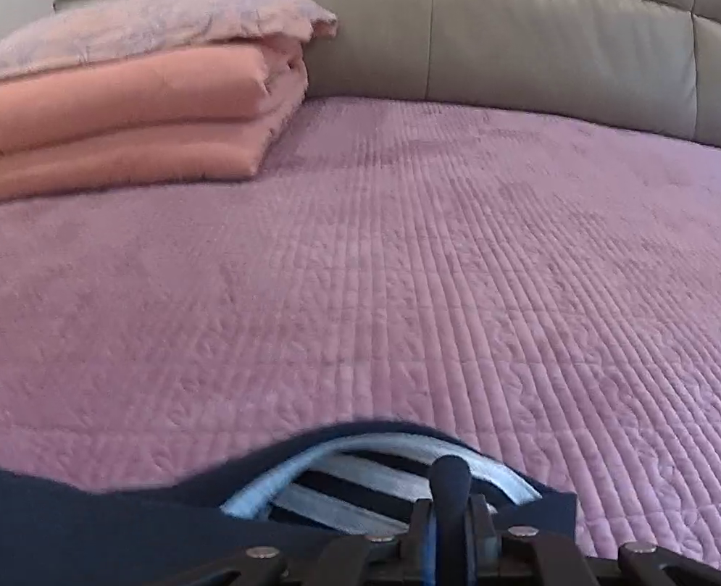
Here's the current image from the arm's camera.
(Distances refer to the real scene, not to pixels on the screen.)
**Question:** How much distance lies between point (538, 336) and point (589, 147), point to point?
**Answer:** About 67.1 centimeters.

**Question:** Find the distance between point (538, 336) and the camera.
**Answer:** About 36.1 centimeters.

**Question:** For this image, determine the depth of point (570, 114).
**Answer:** About 111.2 centimeters.

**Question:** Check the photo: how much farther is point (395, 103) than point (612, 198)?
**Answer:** About 47.5 centimeters.

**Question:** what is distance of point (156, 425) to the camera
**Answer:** About 28.7 centimeters.

